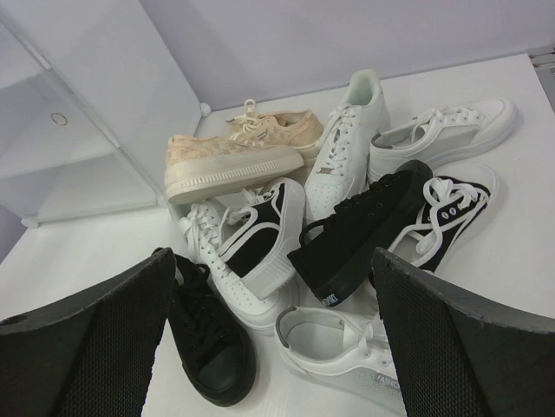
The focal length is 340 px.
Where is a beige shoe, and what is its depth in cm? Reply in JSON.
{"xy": [211, 167], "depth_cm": 45.4}
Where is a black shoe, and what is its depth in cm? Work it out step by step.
Location: (334, 264)
Edge pixels: (343, 201), (387, 247)
Size in the image = √((387 − 343)² + (247 − 201)²) = 64 px
Physical size ≈ 7.3 cm
Depth = focal length × physical size ÷ size in the image = 340 × 7.3 ÷ 64 = 38.8 cm
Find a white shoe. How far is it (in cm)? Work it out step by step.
Location: (446, 135)
Edge pixels: (369, 158), (516, 112)
Size in the image = √((516 − 369)² + (158 − 112)²) = 154 px
Physical size ≈ 22.9 cm
Depth = focal length × physical size ÷ size in the image = 340 × 22.9 ÷ 154 = 50.6 cm
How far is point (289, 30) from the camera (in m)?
0.70
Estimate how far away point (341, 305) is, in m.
0.40
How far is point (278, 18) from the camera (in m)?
0.69
